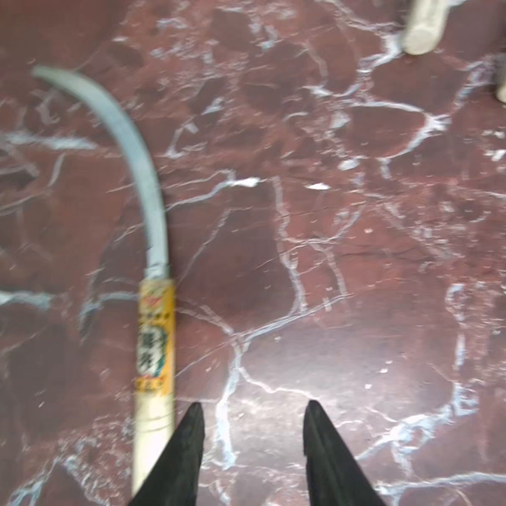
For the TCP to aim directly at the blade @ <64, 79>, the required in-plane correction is 133 mm to the left and 100 mm up.
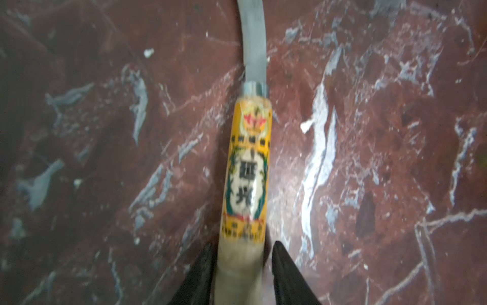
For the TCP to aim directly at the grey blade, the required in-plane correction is 8 mm to the right and 97 mm up.
